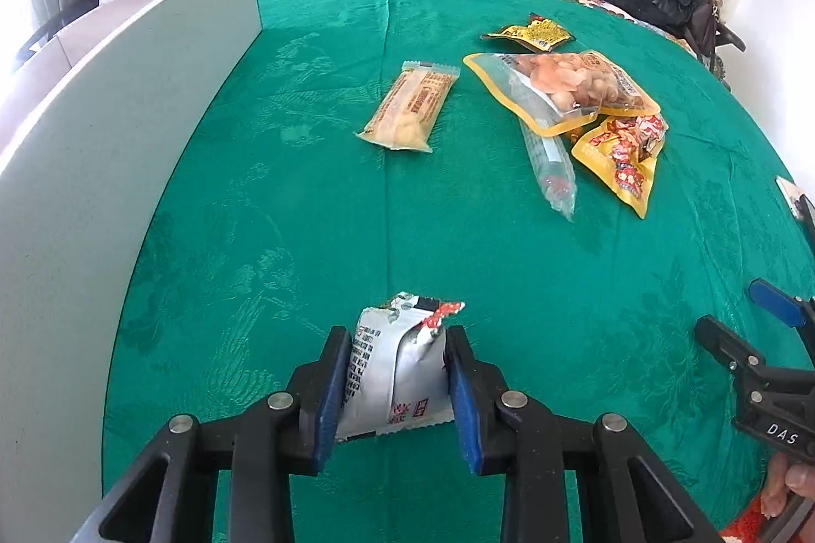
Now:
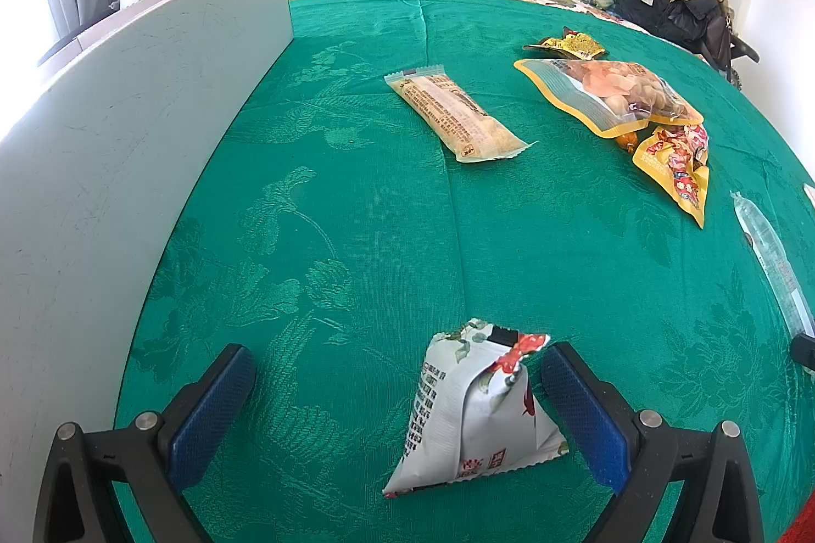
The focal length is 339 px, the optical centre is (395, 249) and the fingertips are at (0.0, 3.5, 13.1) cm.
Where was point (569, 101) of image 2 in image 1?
[513, 97]
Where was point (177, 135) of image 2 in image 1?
[150, 140]
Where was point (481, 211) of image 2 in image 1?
[412, 203]
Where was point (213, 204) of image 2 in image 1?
[184, 200]
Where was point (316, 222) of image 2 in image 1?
[268, 214]
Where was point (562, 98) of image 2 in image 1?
[507, 93]
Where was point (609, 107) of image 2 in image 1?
[554, 104]
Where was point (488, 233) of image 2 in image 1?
[416, 222]
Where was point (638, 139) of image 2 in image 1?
[583, 130]
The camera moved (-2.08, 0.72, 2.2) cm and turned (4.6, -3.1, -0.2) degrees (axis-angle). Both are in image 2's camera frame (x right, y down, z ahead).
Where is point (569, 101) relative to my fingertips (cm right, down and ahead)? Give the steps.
Same point in image 1: (513, 97)
Lens distortion: too large to triangulate
Estimated depth: about 17.5 cm
Right of the camera: about 10.8 cm
Down from the camera: about -9.1 cm
Offset = (right, down, depth) - fingertips = (10.8, -9.1, 17.5) - (0.0, 3.5, 13.1) = (10.8, -12.6, 4.4) cm
Would the fingertips close on that exact spot? no
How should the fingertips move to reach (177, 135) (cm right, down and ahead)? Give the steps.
Same point in image 1: (150, 140)
Lens distortion: too large to triangulate
Estimated depth: about 14.0 cm
Right of the camera: about -11.1 cm
Down from the camera: about -5.8 cm
Offset = (right, down, depth) - fingertips = (-11.1, -5.8, 14.0) - (0.0, 3.5, 13.1) = (-11.1, -9.3, 0.9) cm
Would the fingertips close on that exact spot? no
